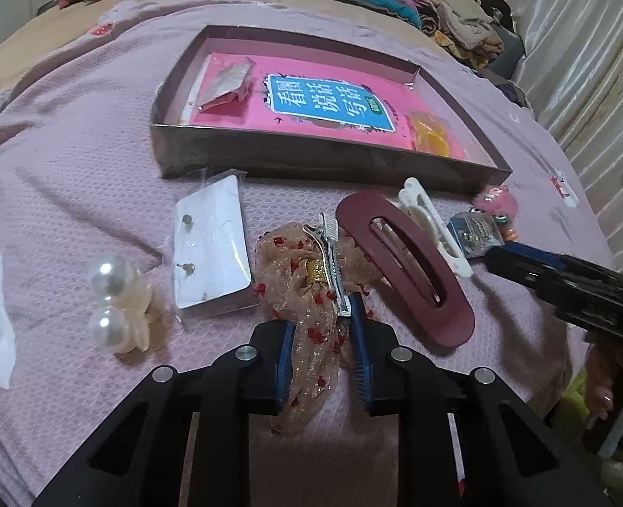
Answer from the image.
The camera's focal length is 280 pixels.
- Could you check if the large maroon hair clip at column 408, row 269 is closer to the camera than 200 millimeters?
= yes
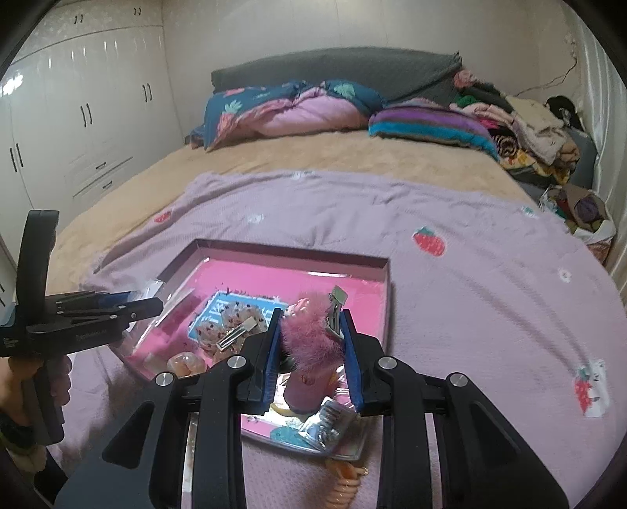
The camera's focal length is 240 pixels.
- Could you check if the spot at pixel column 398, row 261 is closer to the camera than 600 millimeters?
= yes
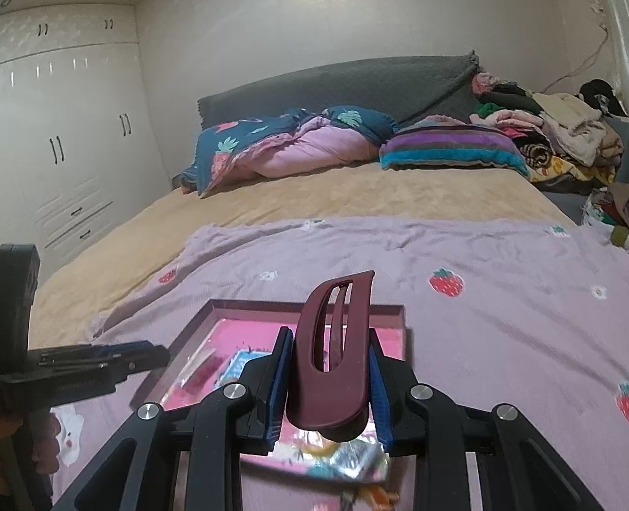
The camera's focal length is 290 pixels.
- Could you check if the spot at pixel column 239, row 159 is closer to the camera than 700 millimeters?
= no
